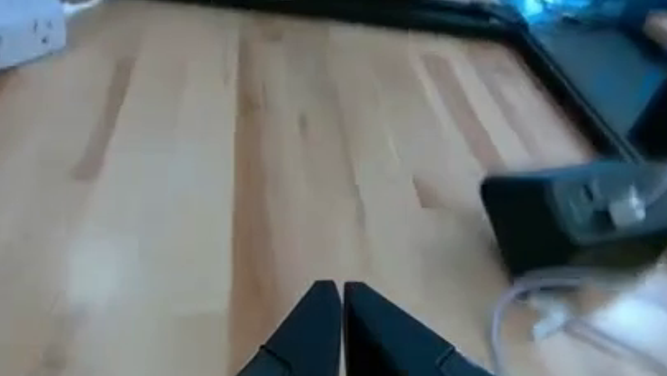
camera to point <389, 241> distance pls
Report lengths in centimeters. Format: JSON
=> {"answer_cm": 35.5}
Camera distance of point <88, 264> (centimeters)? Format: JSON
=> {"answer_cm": 29.6}
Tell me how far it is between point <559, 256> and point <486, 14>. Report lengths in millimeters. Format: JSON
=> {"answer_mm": 437}
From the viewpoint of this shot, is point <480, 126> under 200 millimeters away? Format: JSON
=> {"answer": false}
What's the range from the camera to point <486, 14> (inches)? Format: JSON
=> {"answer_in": 26.8}
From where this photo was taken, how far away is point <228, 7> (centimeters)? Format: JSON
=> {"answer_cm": 59.5}
